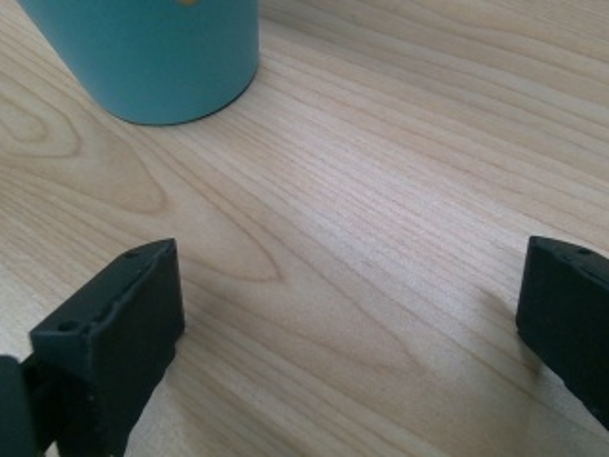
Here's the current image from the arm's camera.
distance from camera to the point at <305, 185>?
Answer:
About 4.9 in
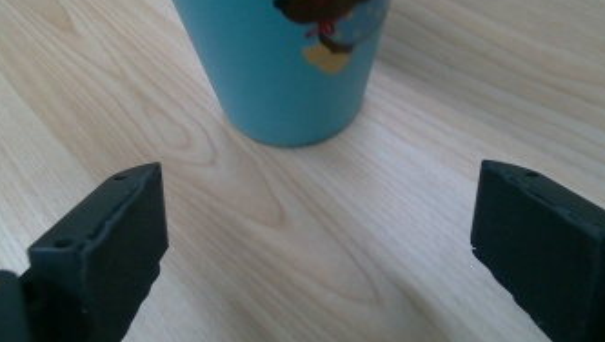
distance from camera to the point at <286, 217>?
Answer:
About 5.6 in
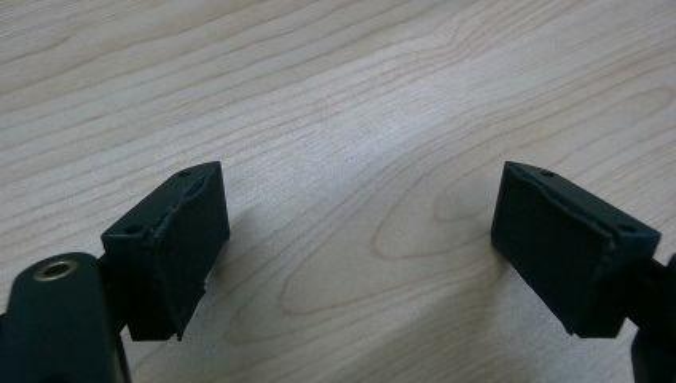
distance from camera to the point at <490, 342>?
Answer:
About 3.8 in
